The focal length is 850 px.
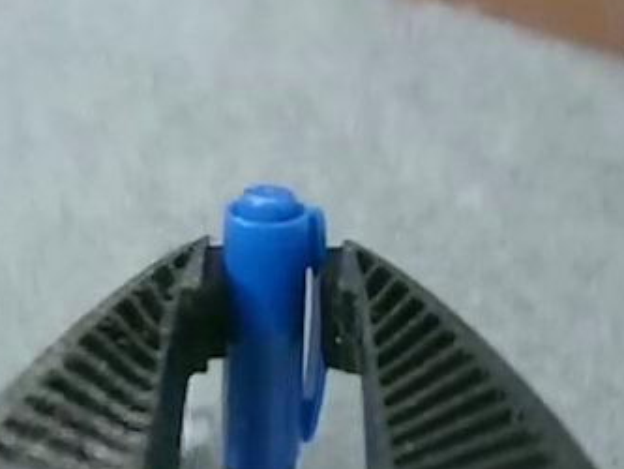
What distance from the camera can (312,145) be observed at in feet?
1.446

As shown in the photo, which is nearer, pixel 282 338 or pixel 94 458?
pixel 94 458

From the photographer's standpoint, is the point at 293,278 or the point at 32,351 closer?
the point at 293,278

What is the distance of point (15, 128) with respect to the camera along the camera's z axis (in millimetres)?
463

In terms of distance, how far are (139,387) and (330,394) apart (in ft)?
0.886

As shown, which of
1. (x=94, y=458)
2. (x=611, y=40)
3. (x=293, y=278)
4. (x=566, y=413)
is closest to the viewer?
(x=94, y=458)

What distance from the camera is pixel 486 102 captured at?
44.8 cm

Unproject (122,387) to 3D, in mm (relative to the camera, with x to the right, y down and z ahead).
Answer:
(-22, 18, 103)

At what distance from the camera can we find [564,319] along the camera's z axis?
0.378 m

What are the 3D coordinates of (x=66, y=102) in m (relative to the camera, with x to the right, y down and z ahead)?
(-0.137, -0.074, 0.471)

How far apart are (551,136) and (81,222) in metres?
0.243

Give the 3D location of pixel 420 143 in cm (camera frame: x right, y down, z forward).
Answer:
(5.6, -4.7, 43.6)

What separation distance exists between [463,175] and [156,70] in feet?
0.609

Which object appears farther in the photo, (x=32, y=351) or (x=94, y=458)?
(x=32, y=351)

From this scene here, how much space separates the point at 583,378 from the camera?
0.364 m

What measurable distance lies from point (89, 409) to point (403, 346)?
40 millimetres

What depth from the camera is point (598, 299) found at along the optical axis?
1.253 feet

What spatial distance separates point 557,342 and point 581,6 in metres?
0.927

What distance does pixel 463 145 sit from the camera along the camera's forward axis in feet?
1.422

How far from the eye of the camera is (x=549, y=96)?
447 mm

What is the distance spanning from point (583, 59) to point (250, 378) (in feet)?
1.227

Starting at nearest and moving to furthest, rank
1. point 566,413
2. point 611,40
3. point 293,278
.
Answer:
point 293,278
point 566,413
point 611,40

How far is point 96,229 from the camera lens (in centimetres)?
42.3
